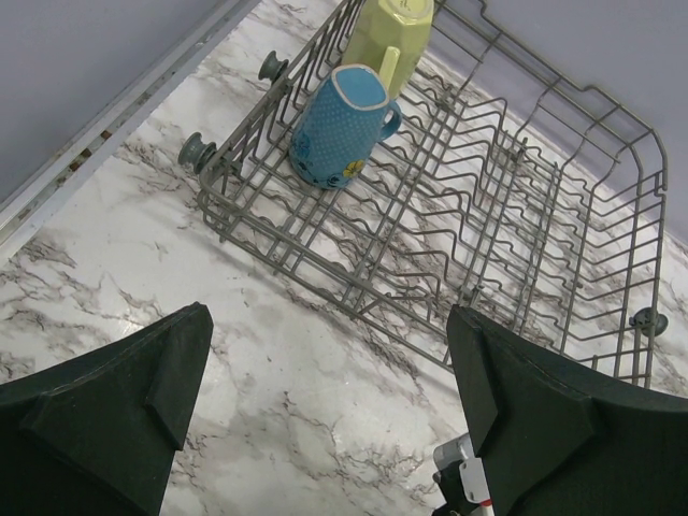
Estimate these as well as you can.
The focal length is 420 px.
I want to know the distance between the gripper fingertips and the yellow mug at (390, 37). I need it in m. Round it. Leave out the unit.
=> 0.37
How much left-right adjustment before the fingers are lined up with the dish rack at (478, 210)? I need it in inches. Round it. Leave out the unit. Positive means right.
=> 7
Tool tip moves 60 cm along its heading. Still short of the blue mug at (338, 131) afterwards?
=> no
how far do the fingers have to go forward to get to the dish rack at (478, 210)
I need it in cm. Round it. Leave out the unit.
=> 30
